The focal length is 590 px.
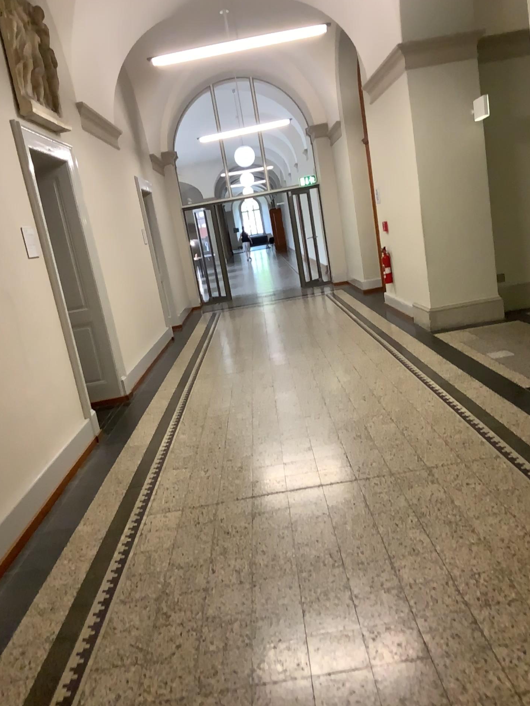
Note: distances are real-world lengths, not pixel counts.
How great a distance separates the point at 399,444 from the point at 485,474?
0.68 m

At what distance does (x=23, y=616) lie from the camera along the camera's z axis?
257cm

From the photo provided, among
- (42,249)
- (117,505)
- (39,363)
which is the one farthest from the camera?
(42,249)

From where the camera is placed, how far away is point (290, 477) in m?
3.53

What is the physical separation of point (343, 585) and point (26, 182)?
3.43 meters

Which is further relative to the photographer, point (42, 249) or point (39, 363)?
point (42, 249)

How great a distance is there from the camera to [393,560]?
253 centimetres

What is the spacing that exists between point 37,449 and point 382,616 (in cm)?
243

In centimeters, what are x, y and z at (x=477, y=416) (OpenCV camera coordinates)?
(143, 43, 398)

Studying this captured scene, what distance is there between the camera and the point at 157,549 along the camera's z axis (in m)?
2.95

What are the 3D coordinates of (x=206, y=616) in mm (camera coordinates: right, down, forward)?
(-231, 1054, 2369)

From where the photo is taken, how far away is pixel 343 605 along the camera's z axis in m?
2.30

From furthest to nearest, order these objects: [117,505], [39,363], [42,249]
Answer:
[42,249] > [39,363] > [117,505]

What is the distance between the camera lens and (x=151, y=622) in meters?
2.40

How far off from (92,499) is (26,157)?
2.45 metres

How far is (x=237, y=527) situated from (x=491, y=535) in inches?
47.9

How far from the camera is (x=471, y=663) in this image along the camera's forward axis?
1.91 m

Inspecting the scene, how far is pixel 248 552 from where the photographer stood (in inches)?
109

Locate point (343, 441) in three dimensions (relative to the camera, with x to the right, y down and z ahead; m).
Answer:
(0.52, 0.59, 3.95)

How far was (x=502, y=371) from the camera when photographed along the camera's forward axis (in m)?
4.82

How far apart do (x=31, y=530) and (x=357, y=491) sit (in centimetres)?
185
